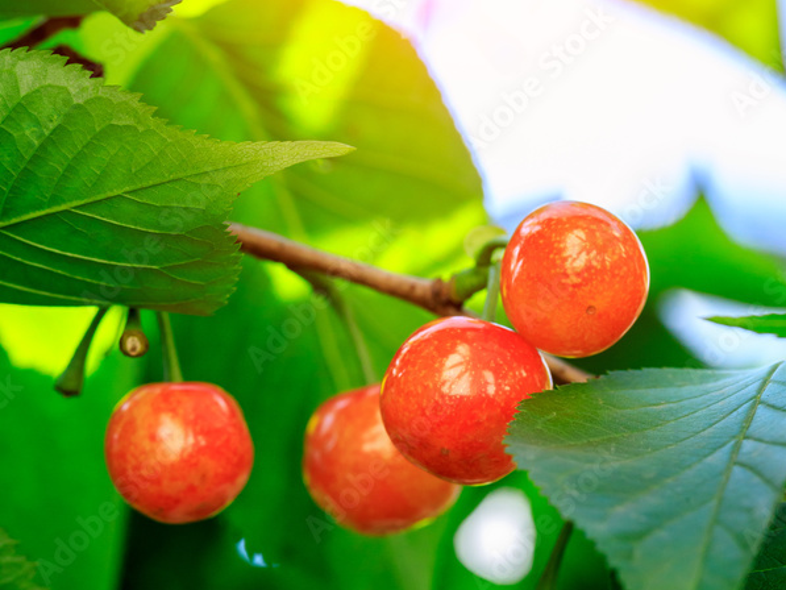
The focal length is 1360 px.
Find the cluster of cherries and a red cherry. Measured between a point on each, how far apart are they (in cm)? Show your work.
Cluster of cherries: at (414, 399), depth ≈ 16.3 cm
Red cherry: at (460, 397), depth ≈ 16.1 cm
Offset across the image ≈ 0.5 cm
Depth offset = 16.3 - 16.1 = 0.2 cm
Total distance = sqrt(offset across the image^2 + depth offset^2) = sqrt(0.5^2 + 0.2^2) = 0.5 cm
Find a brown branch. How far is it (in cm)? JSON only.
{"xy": [370, 279], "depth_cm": 19.6}
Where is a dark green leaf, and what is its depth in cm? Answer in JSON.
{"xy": [678, 474], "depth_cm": 13.6}
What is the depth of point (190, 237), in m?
0.15
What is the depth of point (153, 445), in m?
0.18
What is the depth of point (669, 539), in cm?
12.6
